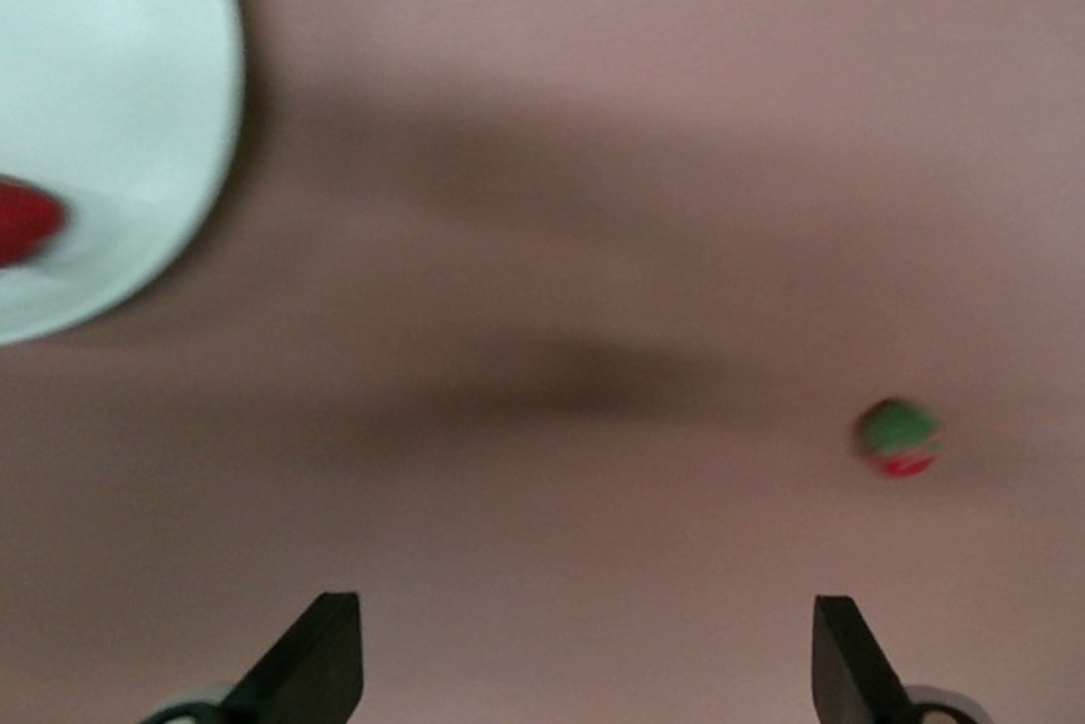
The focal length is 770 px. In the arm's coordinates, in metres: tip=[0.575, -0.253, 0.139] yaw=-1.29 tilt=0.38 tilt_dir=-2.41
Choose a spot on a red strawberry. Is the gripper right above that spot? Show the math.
Red strawberry: pixel (32, 216)
Spot straight below the gripper: (544, 334)
Offset right in the picture ≈ -0.149 m
Offset up in the picture ≈ 0.063 m
Picture right, in the arm's axes = (cos(yaw), sin(yaw)) = (cos(-1.29), sin(-1.29)) = (0.277, -0.961)
Picture up, in the arm's axes = (-sin(yaw), cos(yaw)) = (0.961, 0.277)
Move = offset right × picture right + offset up × picture up = -0.149 × (0.277, -0.961) + 0.063 × (0.961, 0.277) = (0.019, 0.161) m
Goal = tip + move = (0.575, -0.253) + (0.019, 0.161) = (0.594, -0.092) m
Length of the move = √(0.019² + 0.161²) = 0.162 m
Lined up (within 0.02 m)? 0.162 ≥ 0.02, so no
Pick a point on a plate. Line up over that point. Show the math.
Plate: pixel (121, 18)
Spot straight below the gripper: (544, 334)
Offset right in the picture ≈ -0.116 m
Offset up in the picture ≈ 0.117 m
Picture right, in the arm's axes = (cos(yaw), sin(yaw)) = (cos(-1.29), sin(-1.29)) = (0.277, -0.961)
Picture up, in the arm's axes = (-sin(yaw), cos(yaw)) = (0.961, 0.277)
Move = offset right × picture right + offset up × picture up = -0.116 × (0.277, -0.961) + 0.117 × (0.961, 0.277) = (0.080, 0.144) m
Goal = tip + move = (0.575, -0.253) + (0.080, 0.144) = (0.655, -0.109) m
Length of the move = √(0.080² + 0.144²) = 0.165 m
Already lined up (within 0.02 m)? 0.165 ≥ 0.02, so no
